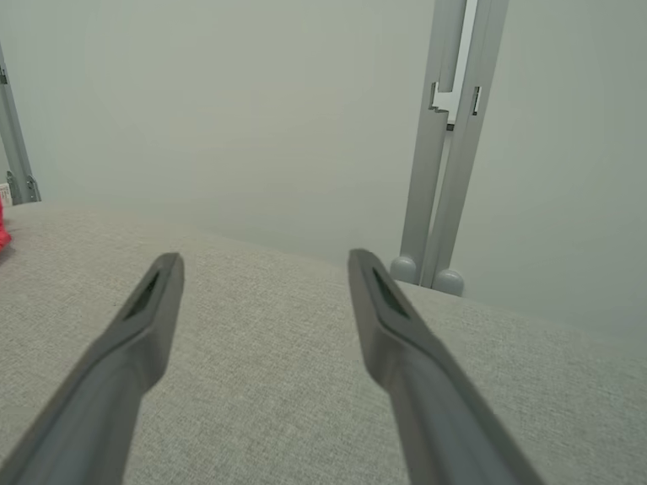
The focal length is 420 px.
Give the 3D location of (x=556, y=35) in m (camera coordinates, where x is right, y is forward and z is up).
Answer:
(0.259, 0.503, 0.233)

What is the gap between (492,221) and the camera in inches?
24.17

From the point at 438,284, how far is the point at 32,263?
55.3cm

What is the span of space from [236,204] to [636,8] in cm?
60.6

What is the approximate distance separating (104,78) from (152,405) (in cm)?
79.2

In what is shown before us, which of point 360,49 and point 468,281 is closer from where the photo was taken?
point 360,49

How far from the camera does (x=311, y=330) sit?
303 mm

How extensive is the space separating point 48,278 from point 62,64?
0.724 metres

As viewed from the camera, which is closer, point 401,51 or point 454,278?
point 401,51

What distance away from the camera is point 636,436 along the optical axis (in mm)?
247

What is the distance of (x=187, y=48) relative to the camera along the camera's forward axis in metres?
0.690

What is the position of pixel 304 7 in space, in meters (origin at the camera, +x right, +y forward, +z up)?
(-0.026, 0.593, 0.341)

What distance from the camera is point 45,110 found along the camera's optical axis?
0.894 metres

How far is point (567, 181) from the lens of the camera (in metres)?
0.559

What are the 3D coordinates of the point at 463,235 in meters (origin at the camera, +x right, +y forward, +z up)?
(0.196, 0.637, 0.010)

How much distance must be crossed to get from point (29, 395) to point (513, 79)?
585mm

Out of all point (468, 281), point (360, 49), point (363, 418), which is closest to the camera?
point (363, 418)

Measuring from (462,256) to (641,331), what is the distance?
0.229 meters

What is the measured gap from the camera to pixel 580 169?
548mm

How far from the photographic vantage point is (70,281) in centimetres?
33.1

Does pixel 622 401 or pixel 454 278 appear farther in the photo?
pixel 454 278

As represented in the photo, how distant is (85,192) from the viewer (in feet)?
3.133

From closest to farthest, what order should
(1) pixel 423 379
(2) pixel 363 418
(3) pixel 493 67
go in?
(1) pixel 423 379 < (2) pixel 363 418 < (3) pixel 493 67
